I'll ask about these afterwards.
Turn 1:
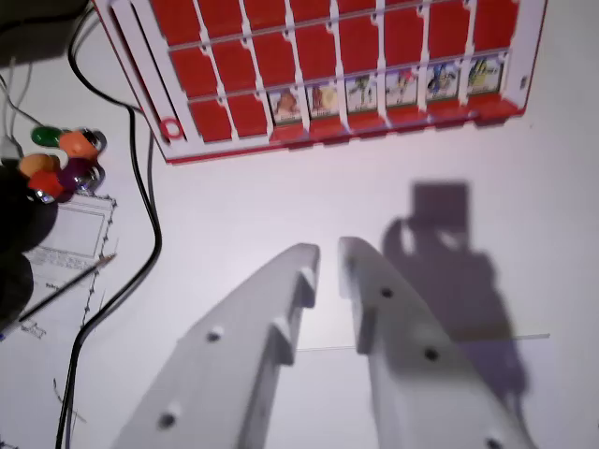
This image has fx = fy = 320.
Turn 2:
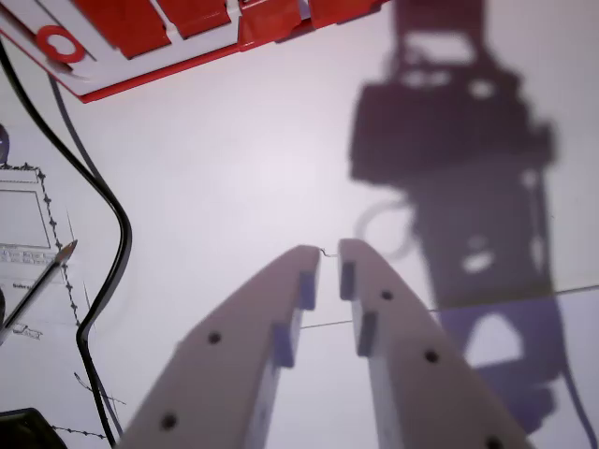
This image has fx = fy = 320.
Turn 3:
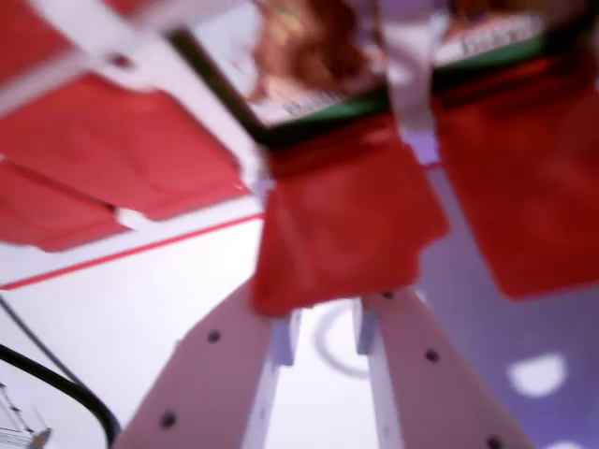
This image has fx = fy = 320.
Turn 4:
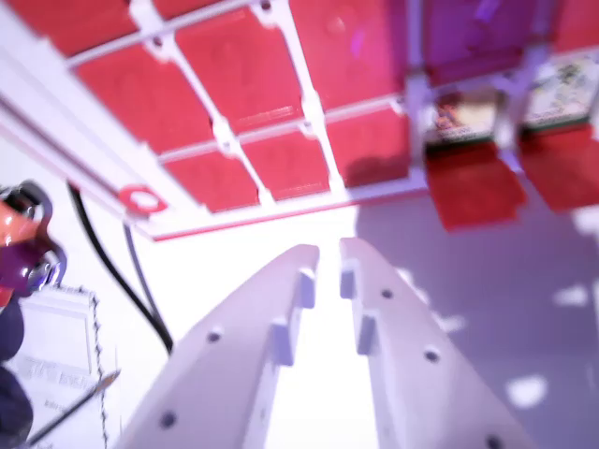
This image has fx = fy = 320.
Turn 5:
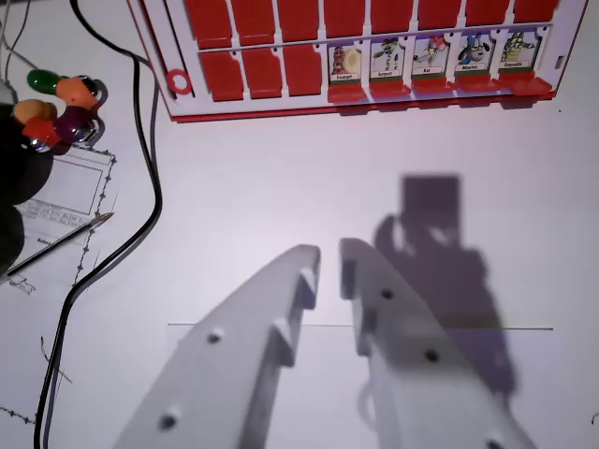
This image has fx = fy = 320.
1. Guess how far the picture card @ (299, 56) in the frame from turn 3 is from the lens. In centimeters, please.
approx. 4.9 cm
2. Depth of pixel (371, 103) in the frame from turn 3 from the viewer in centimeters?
approx. 6.1 cm
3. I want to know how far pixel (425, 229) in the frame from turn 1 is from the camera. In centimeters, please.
approx. 26.8 cm
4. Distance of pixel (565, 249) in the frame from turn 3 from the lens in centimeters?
approx. 4.3 cm
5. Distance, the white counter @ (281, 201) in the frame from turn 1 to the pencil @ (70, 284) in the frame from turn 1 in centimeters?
approx. 21.0 cm
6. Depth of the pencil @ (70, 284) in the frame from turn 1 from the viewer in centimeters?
approx. 30.0 cm
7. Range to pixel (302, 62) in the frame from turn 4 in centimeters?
approx. 9.0 cm
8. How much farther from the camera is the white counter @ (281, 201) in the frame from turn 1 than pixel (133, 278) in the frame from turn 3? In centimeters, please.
17.8 cm
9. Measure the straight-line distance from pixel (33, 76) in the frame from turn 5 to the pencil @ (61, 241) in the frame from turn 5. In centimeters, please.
approx. 14.7 cm
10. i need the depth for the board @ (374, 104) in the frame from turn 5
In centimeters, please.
approx. 27.1 cm
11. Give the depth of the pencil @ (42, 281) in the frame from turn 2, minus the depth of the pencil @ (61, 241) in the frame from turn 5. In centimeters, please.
-5.2 cm
